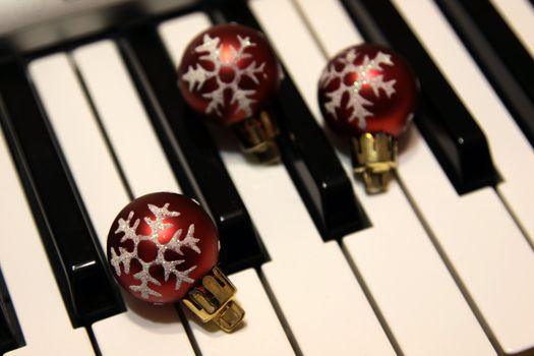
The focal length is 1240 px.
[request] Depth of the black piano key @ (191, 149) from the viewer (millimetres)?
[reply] About 356 mm.
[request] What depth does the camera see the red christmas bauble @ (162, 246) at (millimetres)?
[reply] Approximately 320 mm.
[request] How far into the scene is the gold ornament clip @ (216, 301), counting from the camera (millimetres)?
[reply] I'd say 325 mm.
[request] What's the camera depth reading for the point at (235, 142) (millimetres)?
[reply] The camera is 368 mm from the point at (235, 142).
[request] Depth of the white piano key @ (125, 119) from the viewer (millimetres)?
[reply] The depth is 367 mm.
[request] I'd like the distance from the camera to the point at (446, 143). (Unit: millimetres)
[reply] Somewhere near 356 mm.
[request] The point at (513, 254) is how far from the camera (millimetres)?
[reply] Around 338 mm.
